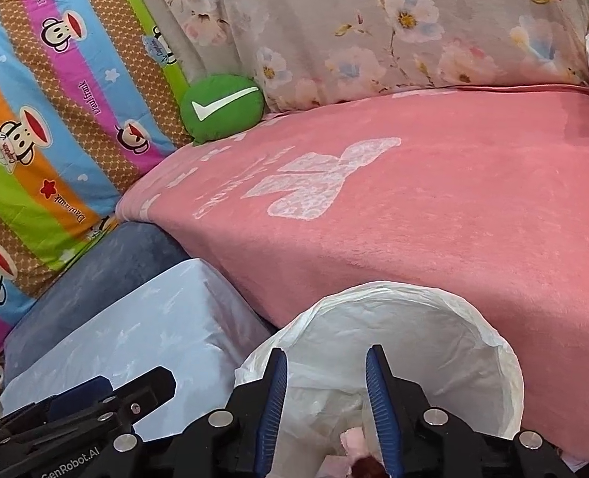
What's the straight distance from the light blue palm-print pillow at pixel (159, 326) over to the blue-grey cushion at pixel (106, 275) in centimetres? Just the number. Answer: 47.4
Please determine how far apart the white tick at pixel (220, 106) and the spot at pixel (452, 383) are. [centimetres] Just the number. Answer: 124.5
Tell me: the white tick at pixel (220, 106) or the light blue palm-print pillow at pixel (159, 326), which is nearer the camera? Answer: light blue palm-print pillow
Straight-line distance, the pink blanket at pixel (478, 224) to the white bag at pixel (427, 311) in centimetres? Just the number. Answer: 10.9
